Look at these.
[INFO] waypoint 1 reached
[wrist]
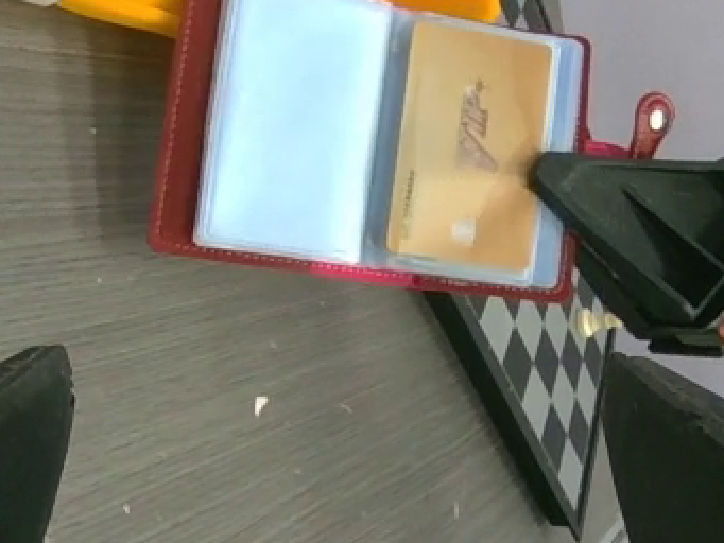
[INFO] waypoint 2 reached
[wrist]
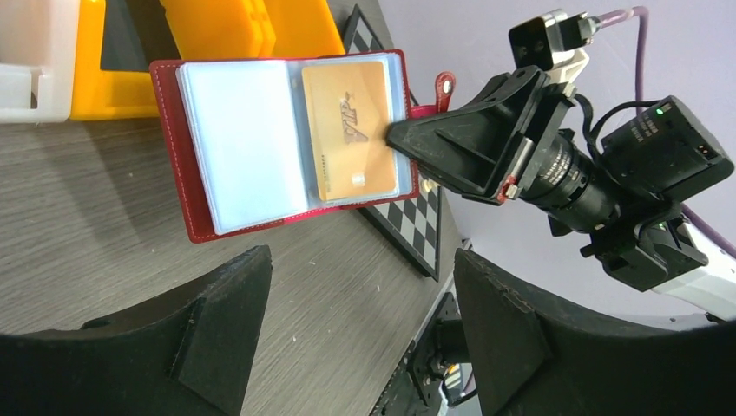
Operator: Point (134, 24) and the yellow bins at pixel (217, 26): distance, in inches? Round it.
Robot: 2
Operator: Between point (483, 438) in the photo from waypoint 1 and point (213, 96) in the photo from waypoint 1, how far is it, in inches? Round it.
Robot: 13
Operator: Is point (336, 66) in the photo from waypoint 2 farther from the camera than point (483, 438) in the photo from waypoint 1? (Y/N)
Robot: N
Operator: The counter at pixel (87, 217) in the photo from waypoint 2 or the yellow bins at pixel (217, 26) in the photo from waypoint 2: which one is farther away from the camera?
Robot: yellow bins
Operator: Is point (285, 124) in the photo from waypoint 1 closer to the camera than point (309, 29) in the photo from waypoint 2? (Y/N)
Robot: Y
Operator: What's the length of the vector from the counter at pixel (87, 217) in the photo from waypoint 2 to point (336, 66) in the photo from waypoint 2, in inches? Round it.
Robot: 7
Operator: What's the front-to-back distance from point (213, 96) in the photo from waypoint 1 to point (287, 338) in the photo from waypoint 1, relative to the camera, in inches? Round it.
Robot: 4
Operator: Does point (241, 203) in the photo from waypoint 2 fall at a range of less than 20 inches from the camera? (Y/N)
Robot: Y
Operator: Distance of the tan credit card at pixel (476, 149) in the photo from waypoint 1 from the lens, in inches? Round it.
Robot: 13
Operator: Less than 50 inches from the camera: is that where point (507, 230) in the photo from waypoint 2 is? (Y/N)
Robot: Y
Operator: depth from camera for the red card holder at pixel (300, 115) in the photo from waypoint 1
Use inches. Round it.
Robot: 12
